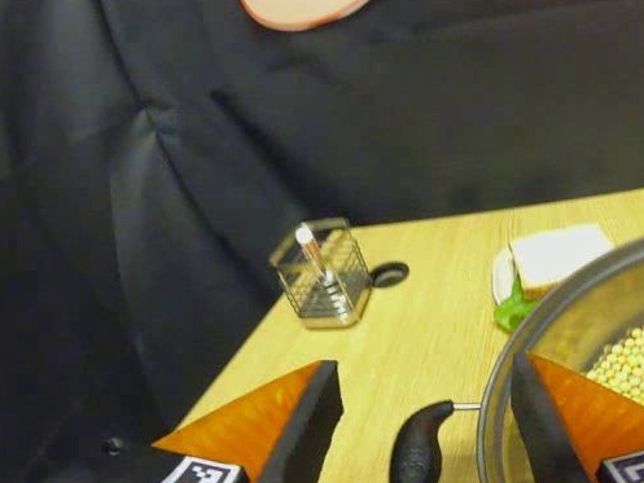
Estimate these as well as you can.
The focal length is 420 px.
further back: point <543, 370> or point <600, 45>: Point <600, 45>
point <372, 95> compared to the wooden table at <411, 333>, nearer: The wooden table at <411, 333>
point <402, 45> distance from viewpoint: 531 millimetres
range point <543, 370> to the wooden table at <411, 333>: 308 millimetres
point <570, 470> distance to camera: 71 millimetres
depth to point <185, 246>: 764 millimetres
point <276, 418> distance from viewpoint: 116 millimetres
